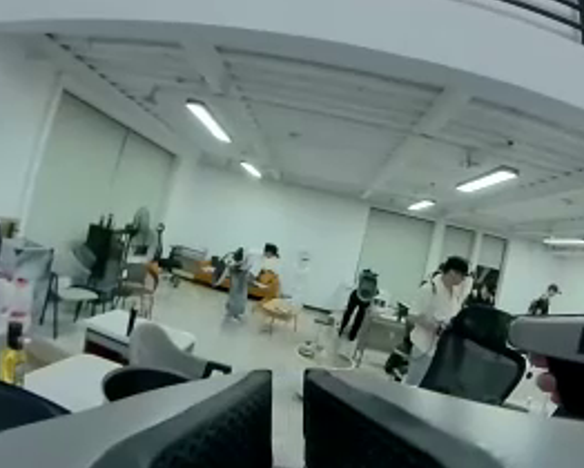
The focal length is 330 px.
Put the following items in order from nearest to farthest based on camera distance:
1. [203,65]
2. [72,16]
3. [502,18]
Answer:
[502,18]
[72,16]
[203,65]

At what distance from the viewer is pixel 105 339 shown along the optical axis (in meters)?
1.791

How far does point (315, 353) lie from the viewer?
128.43 inches

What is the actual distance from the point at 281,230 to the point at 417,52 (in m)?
4.259

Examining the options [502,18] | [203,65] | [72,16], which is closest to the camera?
[502,18]

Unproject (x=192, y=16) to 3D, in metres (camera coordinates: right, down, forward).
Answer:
(-0.587, -1.282, 1.714)

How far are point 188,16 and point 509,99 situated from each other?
1981 mm

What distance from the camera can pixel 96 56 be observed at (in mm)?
3009

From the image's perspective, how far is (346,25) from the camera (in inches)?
64.18

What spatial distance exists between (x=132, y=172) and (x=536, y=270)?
7114 millimetres

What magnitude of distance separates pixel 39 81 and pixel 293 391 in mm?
4083

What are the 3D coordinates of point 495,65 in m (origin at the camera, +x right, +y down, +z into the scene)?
(1.130, -0.908, 1.559)

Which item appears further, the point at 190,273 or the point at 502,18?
the point at 190,273

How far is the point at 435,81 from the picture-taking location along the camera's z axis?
1.782 m

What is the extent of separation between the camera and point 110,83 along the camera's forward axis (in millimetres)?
3818

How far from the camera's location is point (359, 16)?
63.90 inches

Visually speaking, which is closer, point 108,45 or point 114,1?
point 114,1

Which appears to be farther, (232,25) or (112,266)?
(112,266)

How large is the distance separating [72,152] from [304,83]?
3006mm

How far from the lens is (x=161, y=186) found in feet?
19.237

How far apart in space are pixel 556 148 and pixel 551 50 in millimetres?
1438

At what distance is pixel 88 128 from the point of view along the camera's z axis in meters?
3.856

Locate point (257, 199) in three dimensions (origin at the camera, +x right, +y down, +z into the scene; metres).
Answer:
(-0.589, -0.589, 5.698)
